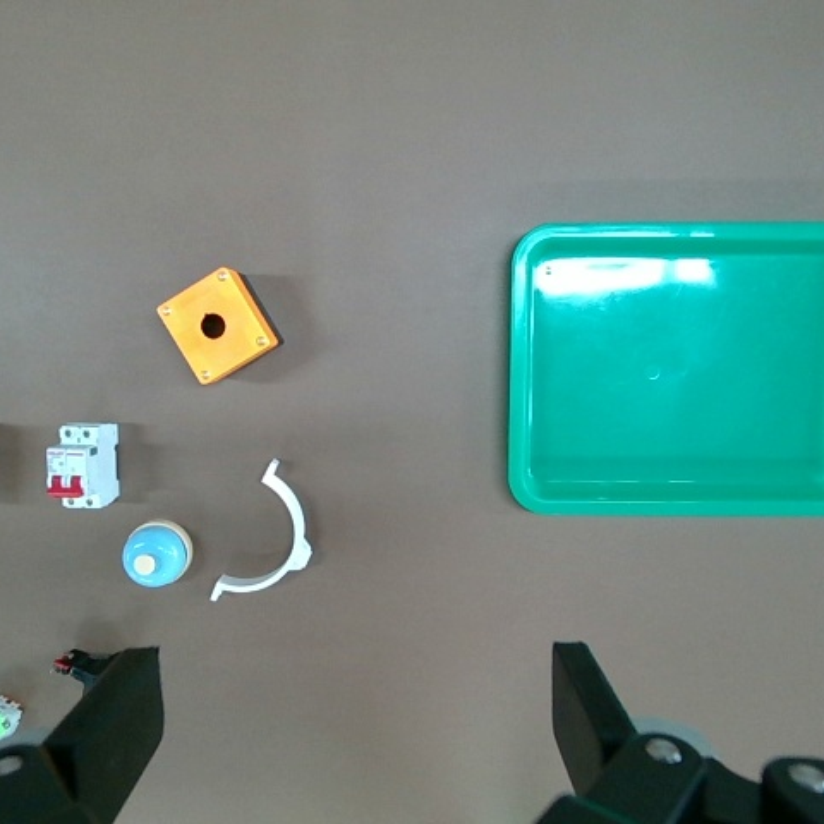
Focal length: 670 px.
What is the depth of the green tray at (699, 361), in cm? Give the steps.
Real size: about 25.8 cm
Edges: (699, 225), (699, 514)
Apparent size = 514 - 225 = 289 px
Depth = focal length * real size / apparent size = 670 * 25.8 / 289 = 59.8 cm
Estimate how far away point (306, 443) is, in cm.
64.3
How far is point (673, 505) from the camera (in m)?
0.606
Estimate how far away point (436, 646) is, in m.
0.661
